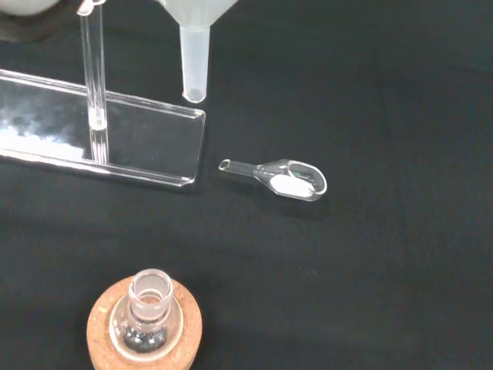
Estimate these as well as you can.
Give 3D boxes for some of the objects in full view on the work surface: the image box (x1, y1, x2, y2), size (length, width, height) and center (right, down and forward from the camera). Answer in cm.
1. clear glass scoop: [219, 160, 327, 201]; [10.5, 2.9, 1.9]; [2.6, -0.7, 45.8] cm

